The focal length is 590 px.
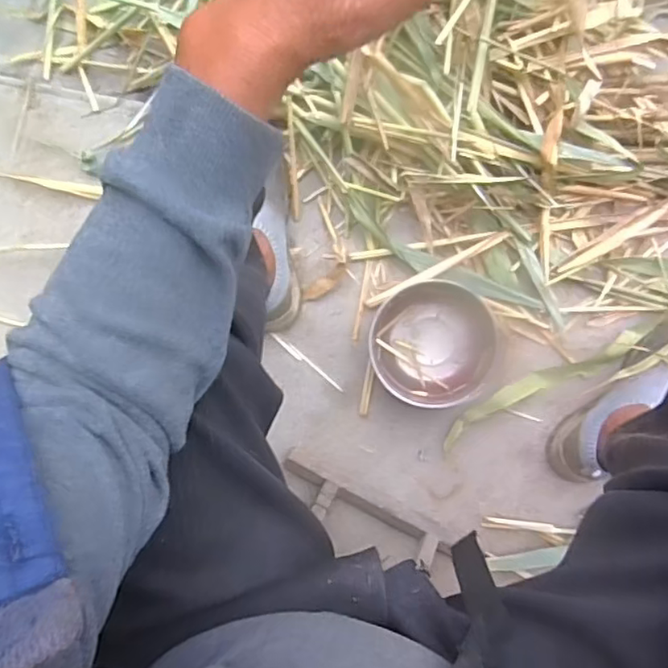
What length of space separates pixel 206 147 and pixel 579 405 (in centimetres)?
66.9

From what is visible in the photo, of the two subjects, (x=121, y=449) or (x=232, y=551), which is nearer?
(x=121, y=449)

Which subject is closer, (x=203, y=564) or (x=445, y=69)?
(x=203, y=564)

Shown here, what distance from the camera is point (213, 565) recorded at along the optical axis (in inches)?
17.21

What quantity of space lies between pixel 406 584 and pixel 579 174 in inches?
21.74

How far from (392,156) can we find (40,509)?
2.185 ft

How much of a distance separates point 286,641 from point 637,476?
0.285 meters

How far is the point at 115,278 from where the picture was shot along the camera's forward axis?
28.6cm

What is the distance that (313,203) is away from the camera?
0.833m

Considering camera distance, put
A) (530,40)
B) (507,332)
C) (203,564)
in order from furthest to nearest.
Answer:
(507,332) > (530,40) > (203,564)

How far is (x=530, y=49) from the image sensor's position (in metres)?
0.725

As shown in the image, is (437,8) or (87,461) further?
(437,8)

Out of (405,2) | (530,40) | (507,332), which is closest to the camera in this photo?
(405,2)

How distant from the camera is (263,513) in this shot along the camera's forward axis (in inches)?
17.57

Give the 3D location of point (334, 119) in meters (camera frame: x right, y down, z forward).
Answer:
(0.001, -0.269, 0.742)

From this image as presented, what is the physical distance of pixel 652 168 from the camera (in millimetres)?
733

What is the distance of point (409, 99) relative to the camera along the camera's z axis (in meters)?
0.720

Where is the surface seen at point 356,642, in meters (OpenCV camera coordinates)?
(0.014, 0.192, 0.369)

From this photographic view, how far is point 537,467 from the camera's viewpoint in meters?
0.832

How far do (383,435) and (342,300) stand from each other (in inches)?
7.94

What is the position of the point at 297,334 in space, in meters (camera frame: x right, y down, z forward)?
(-0.053, 0.001, 0.858)

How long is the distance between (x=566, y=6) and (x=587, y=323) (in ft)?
1.275

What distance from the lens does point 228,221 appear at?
0.970ft
